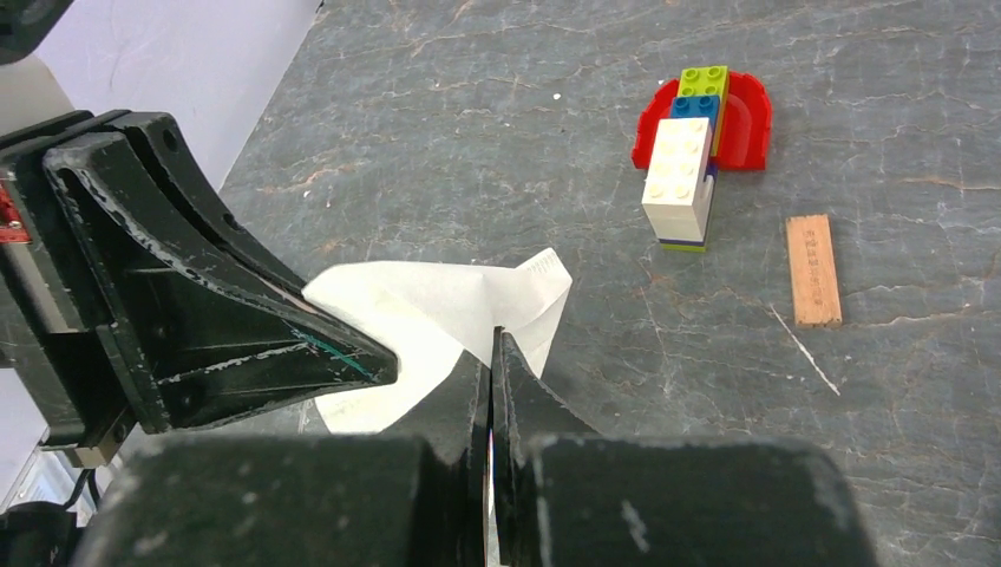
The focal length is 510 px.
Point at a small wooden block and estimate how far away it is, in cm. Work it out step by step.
Location: (808, 229)
Edge pixels: (808, 217), (819, 325)
Apparent size = √((819 − 808)² + (325 − 217)²) = 109 px
True size ≈ 7.3 cm
Distance = focal length × true size / apparent size = 510 × 7.3 / 109 = 34.2 cm
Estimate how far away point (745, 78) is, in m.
0.375
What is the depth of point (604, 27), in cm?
49.3
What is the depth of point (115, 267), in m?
0.148
